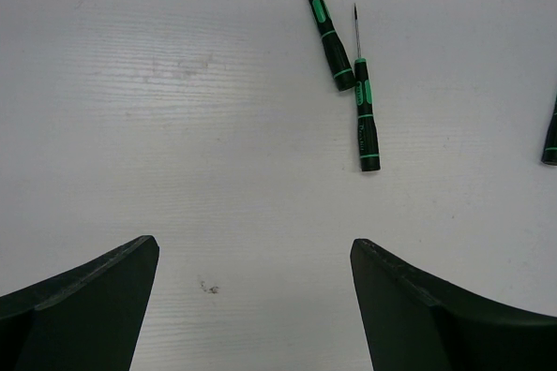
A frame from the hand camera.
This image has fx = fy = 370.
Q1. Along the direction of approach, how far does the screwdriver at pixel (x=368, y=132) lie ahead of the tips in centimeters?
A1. 16.5cm

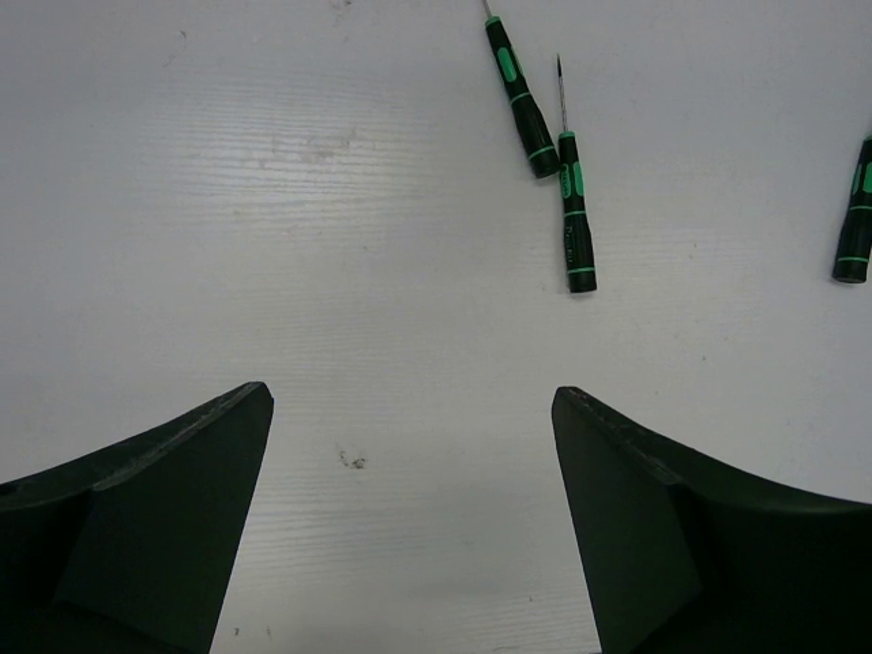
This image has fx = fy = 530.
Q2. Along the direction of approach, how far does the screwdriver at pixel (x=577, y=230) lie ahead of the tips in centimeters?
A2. 17.0cm

